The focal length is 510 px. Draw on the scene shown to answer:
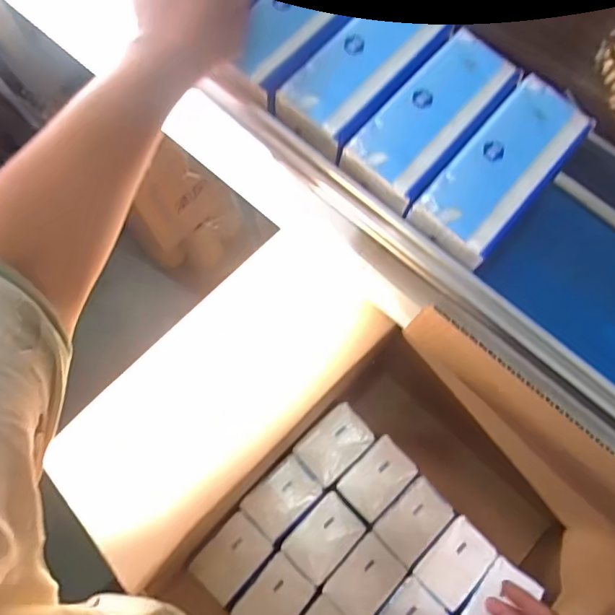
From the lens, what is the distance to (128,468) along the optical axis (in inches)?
19.91

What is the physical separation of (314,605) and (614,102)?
51.52 inches

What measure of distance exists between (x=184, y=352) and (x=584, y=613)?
505 millimetres

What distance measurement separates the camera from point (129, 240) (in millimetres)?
1064

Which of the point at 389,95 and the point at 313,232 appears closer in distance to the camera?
the point at 389,95

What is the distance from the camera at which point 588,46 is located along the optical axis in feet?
3.86

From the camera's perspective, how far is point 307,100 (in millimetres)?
363

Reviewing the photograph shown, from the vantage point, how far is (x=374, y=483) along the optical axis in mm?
614

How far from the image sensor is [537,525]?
0.73m

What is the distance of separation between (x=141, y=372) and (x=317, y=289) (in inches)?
8.11

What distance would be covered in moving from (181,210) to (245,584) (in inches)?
28.02

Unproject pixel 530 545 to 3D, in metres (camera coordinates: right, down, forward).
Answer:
(0.318, 0.340, 0.731)

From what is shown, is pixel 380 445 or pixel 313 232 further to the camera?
pixel 380 445

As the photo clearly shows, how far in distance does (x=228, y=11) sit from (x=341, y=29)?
87 millimetres

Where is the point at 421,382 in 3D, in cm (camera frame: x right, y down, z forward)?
(16.9, 11.1, 75.9)

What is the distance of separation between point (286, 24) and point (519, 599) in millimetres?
492

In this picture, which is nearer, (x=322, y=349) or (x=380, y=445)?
(x=322, y=349)

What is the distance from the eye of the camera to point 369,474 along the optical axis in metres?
0.62

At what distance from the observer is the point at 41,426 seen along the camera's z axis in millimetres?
230

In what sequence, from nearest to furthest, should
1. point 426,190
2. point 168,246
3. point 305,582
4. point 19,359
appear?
1. point 19,359
2. point 426,190
3. point 305,582
4. point 168,246

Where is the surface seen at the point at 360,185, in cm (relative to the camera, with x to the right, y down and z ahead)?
(4.0, -9.1, 38.3)

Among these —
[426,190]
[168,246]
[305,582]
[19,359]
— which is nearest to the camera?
[19,359]

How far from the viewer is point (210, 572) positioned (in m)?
0.59
